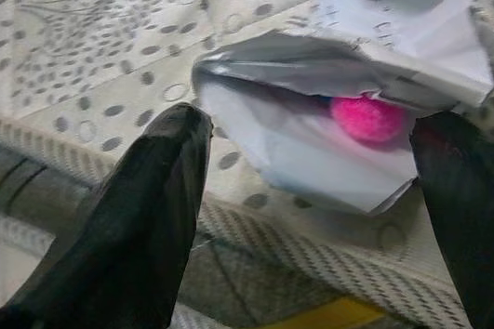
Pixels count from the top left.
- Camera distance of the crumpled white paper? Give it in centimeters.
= 10.3
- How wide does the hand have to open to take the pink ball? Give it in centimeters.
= 1.2
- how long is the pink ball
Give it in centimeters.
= 2.0
